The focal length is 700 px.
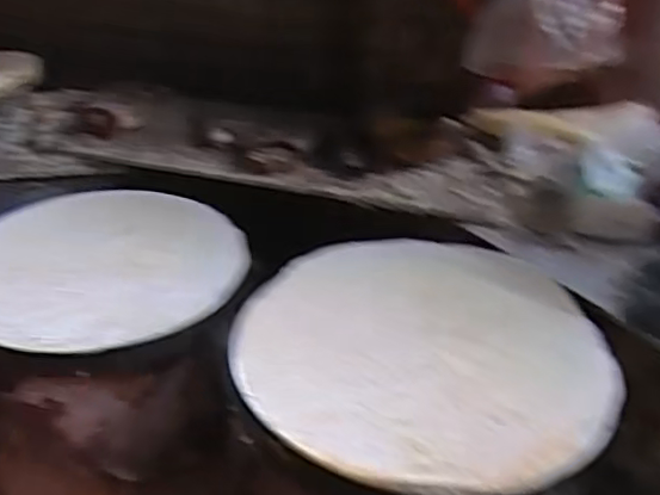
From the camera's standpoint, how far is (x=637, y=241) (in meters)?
0.918

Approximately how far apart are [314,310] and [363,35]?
31.76 inches

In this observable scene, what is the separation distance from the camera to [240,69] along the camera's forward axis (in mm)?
1573

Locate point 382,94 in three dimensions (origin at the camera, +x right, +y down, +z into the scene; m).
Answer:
(0.097, -0.293, 1.373)

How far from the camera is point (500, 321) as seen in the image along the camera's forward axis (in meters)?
0.759

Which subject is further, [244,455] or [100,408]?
[100,408]

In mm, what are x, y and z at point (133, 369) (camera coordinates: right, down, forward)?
(-220, 136, 763)

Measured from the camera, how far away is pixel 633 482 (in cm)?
86.6

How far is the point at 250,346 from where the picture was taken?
0.724 meters

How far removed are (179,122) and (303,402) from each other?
706mm

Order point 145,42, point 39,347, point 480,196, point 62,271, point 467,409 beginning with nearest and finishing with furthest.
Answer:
point 467,409, point 39,347, point 62,271, point 480,196, point 145,42

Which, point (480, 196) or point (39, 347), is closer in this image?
point (39, 347)

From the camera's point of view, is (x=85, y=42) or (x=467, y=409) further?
(x=85, y=42)

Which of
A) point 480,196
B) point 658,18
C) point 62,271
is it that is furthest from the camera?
point 658,18

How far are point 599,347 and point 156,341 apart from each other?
18.01 inches

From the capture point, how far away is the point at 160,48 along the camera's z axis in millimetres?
1597

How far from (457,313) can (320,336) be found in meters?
0.153

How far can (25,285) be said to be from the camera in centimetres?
80.7

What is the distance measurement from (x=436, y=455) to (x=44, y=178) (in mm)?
830

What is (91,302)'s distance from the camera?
77.9cm

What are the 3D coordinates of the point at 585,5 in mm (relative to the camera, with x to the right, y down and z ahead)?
(340, -326, 992)

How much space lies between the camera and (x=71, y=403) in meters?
0.765

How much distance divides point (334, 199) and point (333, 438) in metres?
0.457
